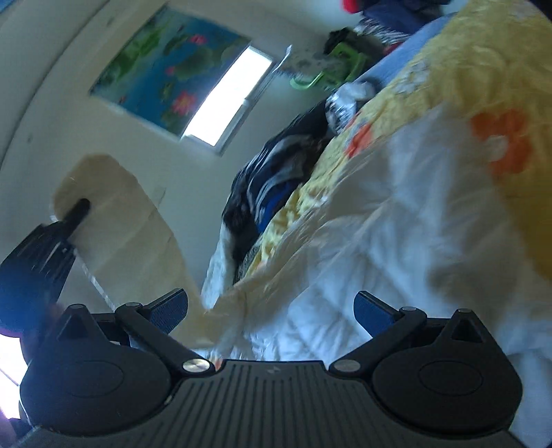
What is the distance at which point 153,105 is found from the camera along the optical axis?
1867 mm

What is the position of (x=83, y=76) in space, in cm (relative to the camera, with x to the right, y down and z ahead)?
(-184.8, -150.9, 164.6)

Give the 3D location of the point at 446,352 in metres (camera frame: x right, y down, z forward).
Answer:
(0.048, 0.034, 0.053)

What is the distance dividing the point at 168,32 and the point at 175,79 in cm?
59.3

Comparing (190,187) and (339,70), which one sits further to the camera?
(190,187)

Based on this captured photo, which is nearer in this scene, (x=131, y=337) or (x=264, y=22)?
(x=131, y=337)

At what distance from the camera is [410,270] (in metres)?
0.167

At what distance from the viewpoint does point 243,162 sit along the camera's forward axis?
2.093 meters

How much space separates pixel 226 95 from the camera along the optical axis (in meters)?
2.019

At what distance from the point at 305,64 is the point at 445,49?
1725mm

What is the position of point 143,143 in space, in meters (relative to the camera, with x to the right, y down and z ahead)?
(-1.097, -0.740, 1.903)

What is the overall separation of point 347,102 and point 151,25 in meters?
2.439

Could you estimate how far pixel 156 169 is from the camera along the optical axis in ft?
6.425

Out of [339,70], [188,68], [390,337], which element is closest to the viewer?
[390,337]

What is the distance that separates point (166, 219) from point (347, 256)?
2041 mm

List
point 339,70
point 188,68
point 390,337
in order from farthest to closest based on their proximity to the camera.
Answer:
point 188,68 > point 339,70 > point 390,337

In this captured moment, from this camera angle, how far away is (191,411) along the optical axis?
0.040 meters

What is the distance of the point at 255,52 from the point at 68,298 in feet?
9.644

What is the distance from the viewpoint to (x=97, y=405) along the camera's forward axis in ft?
0.112

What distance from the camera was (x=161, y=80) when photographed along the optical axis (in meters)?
1.844

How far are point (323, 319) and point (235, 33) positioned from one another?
8.579ft

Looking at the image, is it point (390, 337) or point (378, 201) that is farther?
point (378, 201)

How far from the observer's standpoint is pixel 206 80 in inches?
75.97
